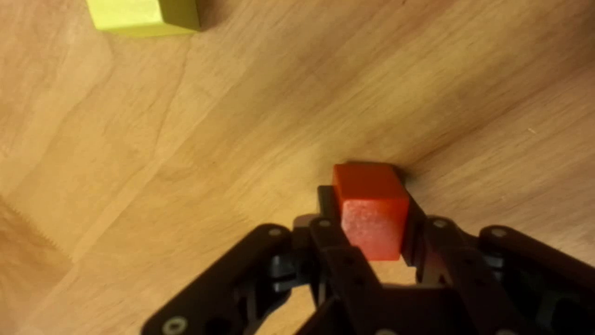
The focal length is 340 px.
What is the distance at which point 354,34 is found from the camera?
0.14 meters

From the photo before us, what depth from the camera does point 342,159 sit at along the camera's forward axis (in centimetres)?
17.0

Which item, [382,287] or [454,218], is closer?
[382,287]

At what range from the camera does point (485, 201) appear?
6.28 inches

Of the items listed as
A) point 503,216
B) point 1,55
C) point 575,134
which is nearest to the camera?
point 575,134

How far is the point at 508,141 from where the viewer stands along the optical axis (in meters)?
0.14

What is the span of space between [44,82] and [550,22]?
0.828 ft

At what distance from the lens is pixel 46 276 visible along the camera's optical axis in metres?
0.29

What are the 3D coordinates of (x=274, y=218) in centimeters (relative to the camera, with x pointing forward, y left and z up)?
(19.8, 1.4, -2.9)

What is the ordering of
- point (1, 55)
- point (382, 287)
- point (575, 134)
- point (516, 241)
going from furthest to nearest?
point (1, 55) → point (575, 134) → point (516, 241) → point (382, 287)

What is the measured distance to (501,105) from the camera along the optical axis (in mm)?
140

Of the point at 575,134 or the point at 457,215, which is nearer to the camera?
the point at 575,134

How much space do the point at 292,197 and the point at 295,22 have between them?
0.291ft

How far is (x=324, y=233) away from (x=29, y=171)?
23.1 centimetres

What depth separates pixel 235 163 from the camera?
0.619ft

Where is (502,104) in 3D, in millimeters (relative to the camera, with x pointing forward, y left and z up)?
(140, -84, 27)

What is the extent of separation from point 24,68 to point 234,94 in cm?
13.4

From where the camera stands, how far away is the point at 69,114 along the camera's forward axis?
0.675 ft

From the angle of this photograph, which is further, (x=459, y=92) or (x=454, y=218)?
(x=454, y=218)

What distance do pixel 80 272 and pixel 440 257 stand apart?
0.28 metres

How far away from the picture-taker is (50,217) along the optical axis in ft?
0.84

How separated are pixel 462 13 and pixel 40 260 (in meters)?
0.34

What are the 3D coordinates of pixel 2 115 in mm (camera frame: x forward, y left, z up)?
(222, 193, 35)
